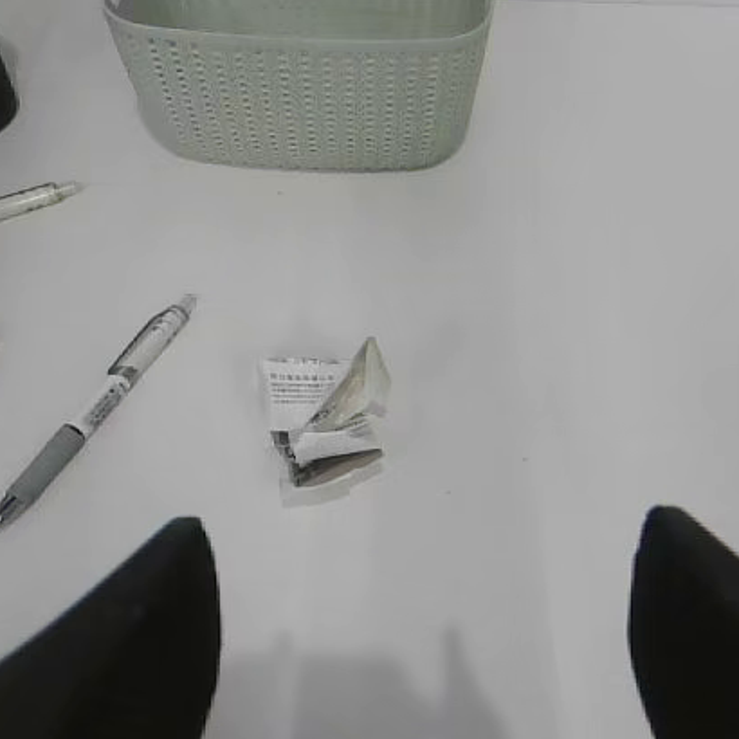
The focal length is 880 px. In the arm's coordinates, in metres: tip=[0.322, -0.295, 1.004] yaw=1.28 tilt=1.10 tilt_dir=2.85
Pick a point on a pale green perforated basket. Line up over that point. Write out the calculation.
Pale green perforated basket: at (301, 83)
Where the gripper would land: below the image
Gap right in the image ≈ -0.060 m
Gap up in the image ≈ 0.364 m
Image right, in the arm's axes = (cos(yaw), sin(yaw)) = (cos(1.28), sin(1.28)) = (0.287, 0.958)
Image up, in the arm's axes = (-sin(yaw), cos(yaw)) = (-0.958, 0.287)
Move = gap right × image right + gap up × image up = -0.060 × (0.287, 0.958) + 0.364 × (-0.958, 0.287) = (-0.366, 0.047) m
New position = tip + move = (0.322, -0.295) + (-0.366, 0.047) = (-0.044, -0.248) m
Distance to move = √((-0.366)² + 0.047²) = 0.369 m
Lined up already (within 0.02 m)? 0.369 ≥ 0.02, so no
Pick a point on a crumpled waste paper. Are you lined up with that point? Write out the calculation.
Crumpled waste paper: at (323, 422)
Where the gripper would land: below the image
Gap right in the image ≈ -0.042 m
Gap up in the image ≈ 0.178 m
Image right, in the arm's axes = (cos(yaw), sin(yaw)) = (cos(1.28), sin(1.28)) = (0.287, 0.958)
Image up, in the arm's axes = (-sin(yaw), cos(yaw)) = (-0.958, 0.287)
Move = gap right × image right + gap up × image up = -0.042 × (0.287, 0.958) + 0.178 × (-0.958, 0.287) = (-0.183, 0.011) m
New position = tip + move = (0.322, -0.295) + (-0.183, 0.011) = (0.139, -0.284) m
Distance to move = √((-0.183)² + 0.011²) = 0.183 m
Lined up (within 0.02 m)? 0.183 ≥ 0.02, so no
